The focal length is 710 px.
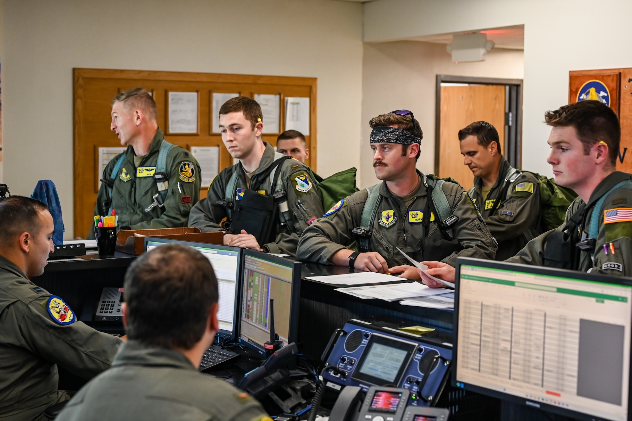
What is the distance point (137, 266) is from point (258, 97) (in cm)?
578

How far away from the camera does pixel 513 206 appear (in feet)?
15.0

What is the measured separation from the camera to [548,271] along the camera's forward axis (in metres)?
1.67

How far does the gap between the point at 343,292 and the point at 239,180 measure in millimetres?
1902

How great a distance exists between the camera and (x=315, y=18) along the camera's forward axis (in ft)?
23.8

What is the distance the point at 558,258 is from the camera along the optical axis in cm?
269

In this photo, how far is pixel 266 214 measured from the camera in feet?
13.2

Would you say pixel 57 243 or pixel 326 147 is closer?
pixel 57 243

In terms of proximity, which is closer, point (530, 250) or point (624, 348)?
point (624, 348)

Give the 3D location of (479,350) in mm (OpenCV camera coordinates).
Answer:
(419, 358, 1806)

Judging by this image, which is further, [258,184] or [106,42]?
[106,42]

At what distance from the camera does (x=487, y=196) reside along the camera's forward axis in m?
4.84

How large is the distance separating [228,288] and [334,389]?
2.39ft

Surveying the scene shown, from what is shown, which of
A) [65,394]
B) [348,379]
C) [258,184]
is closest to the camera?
[348,379]

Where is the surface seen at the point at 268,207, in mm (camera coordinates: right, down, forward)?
(-271, -17, 4034)

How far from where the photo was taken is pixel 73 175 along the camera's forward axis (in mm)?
6182

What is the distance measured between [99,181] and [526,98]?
3776 mm

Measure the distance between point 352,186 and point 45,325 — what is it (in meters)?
2.14

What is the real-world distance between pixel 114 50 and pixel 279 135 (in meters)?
1.66

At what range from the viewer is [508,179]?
4.78 m

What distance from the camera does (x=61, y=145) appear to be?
6.13 meters

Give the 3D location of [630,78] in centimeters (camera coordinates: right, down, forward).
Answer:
(232, -97, 519)

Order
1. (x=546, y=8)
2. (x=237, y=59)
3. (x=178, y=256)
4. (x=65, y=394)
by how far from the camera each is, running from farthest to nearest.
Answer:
1. (x=237, y=59)
2. (x=546, y=8)
3. (x=65, y=394)
4. (x=178, y=256)
